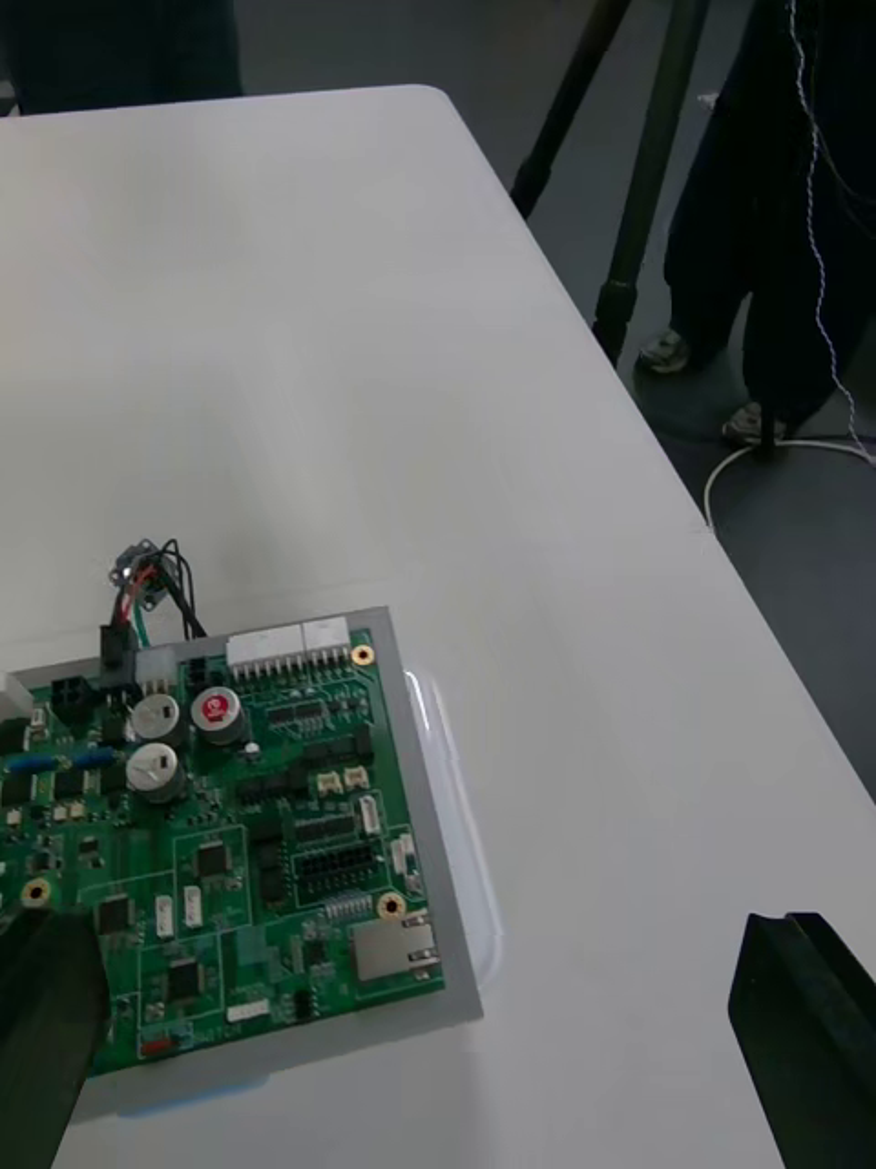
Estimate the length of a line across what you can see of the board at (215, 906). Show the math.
Physical size ≈ 13.1 cm
Edges: (168, 677), (243, 1038)
Size in the image = √((243 − 168)² + (1038 − 677)²) = 369 px
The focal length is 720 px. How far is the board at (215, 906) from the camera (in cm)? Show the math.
Depth = focal length × physical size / size in the image = 720 × 13.1 / 369 = 25.6 cm
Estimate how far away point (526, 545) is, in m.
0.523
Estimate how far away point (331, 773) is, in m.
0.264
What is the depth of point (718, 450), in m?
1.605
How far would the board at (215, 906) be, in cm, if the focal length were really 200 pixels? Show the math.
Depth = focal length × physical size / size in the image = 200 × 13.1 / 369 = 7.1 cm
